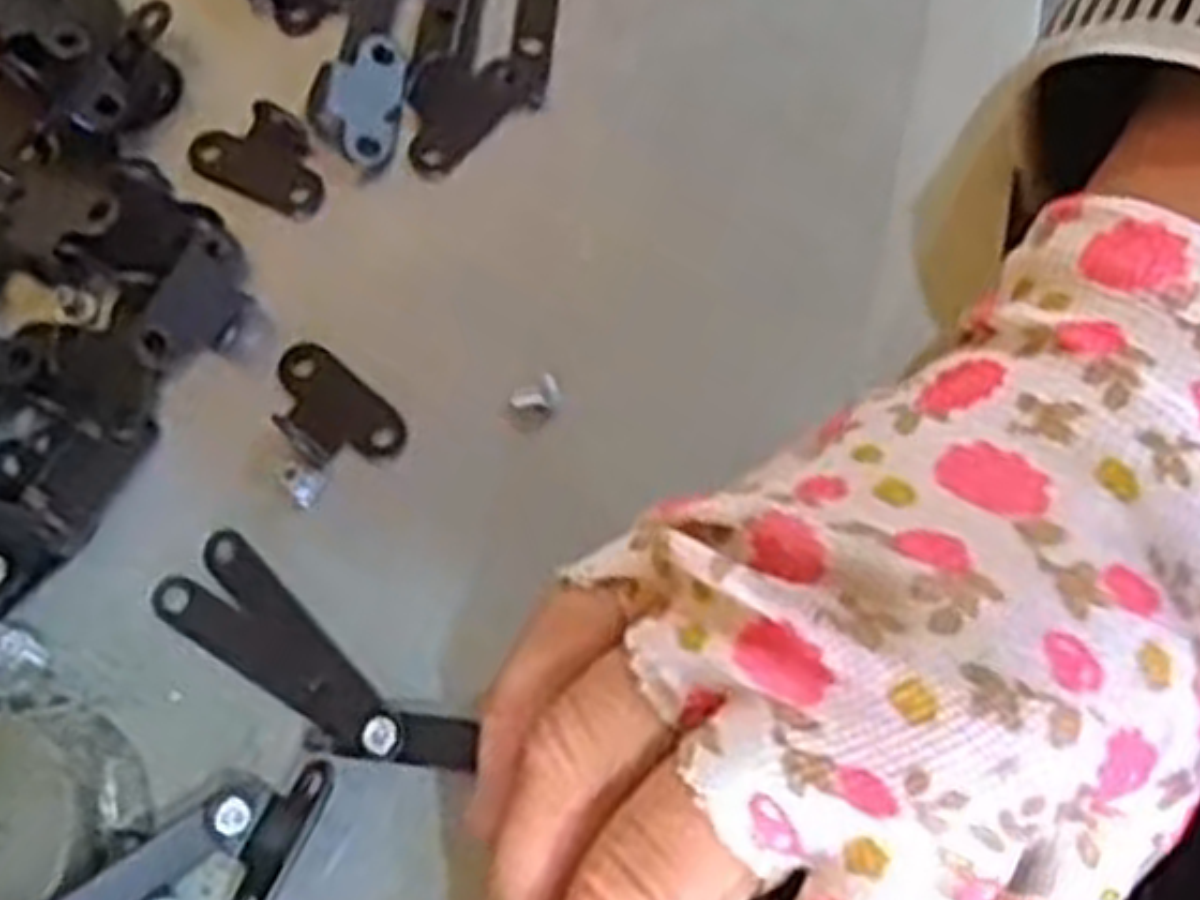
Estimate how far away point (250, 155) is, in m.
0.305
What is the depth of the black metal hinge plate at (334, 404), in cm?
28.9
